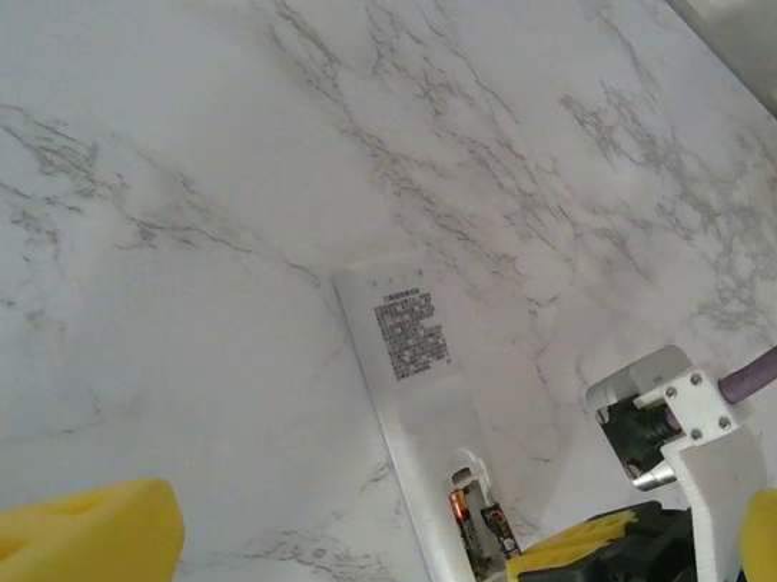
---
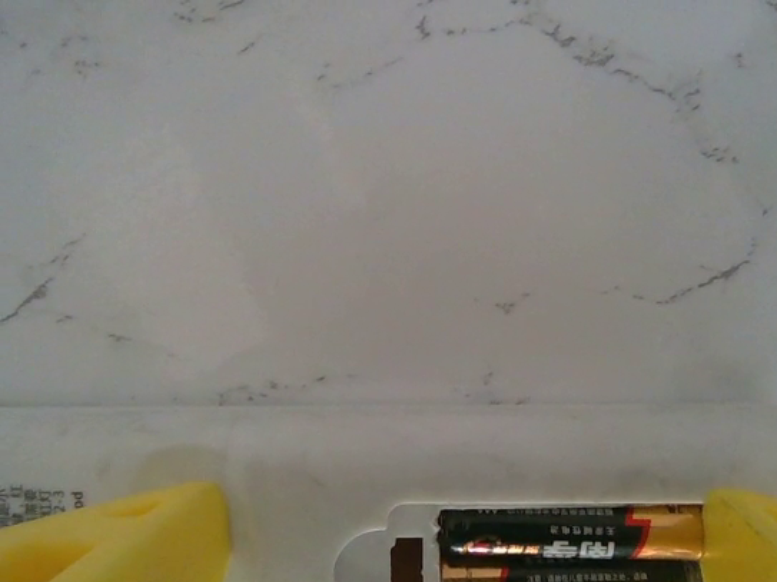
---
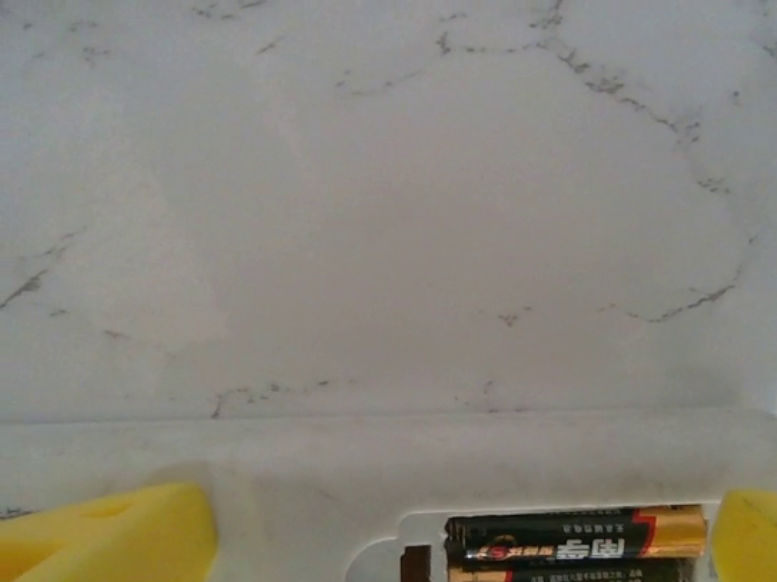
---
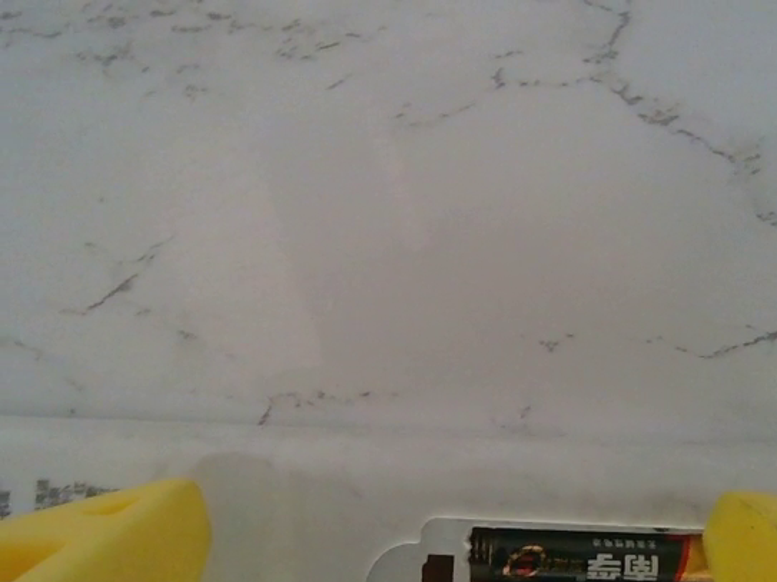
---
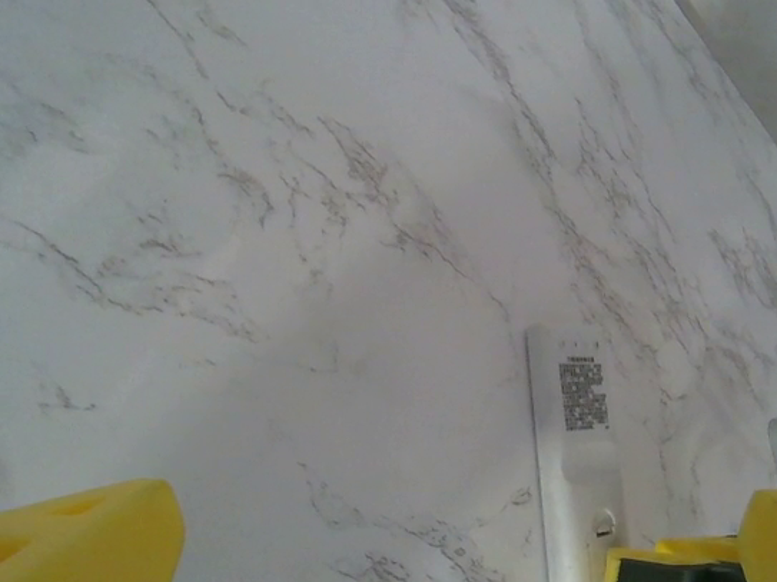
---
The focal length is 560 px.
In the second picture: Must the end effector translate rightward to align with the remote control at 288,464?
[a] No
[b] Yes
a
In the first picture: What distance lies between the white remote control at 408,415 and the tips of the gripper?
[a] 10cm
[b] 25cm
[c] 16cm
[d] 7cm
c
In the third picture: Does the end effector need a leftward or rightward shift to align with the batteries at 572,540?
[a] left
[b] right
b
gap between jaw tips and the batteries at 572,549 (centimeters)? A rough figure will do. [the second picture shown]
2cm
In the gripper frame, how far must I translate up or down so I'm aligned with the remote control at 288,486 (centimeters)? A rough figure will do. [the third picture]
up by 1cm
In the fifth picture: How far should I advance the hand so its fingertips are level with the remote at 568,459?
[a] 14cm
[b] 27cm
a
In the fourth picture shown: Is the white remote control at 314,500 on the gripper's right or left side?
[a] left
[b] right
a
